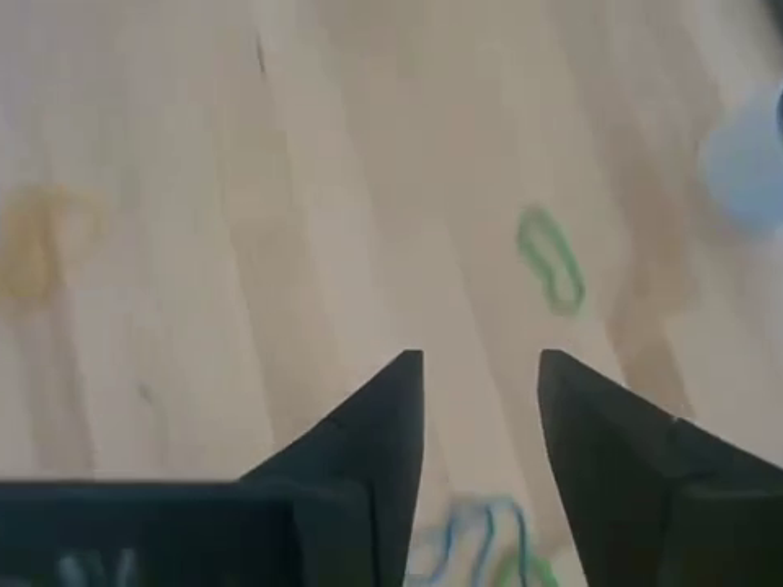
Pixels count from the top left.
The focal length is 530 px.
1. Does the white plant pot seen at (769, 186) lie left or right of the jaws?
right
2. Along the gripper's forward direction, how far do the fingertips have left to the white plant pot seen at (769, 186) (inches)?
11.7 in
